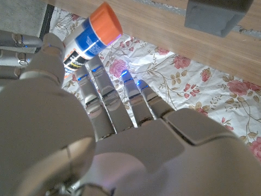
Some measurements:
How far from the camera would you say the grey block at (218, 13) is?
137 millimetres.
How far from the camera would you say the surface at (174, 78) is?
498 millimetres.
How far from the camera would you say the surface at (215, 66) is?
444 millimetres.
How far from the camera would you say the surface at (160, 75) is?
517 millimetres.
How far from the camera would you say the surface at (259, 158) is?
412 millimetres.
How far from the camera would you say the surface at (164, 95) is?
503 millimetres.
